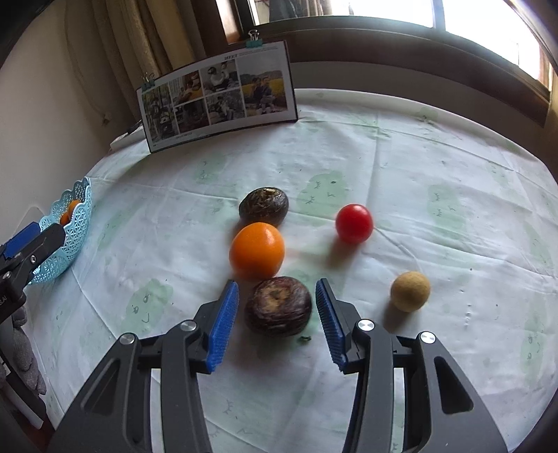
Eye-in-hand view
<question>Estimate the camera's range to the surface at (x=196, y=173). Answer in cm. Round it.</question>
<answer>Around 26 cm.</answer>
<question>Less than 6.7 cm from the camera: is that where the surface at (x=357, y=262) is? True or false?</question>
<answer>False.</answer>
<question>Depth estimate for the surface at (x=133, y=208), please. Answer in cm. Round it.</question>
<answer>Looks like 24 cm.</answer>
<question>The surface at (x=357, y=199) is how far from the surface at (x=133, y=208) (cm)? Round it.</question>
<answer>My estimate is 27 cm.</answer>
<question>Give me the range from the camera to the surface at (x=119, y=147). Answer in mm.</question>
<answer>It's roughly 467 mm from the lens.</answer>
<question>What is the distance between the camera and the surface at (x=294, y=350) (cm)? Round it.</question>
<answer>Depth: 11 cm.</answer>
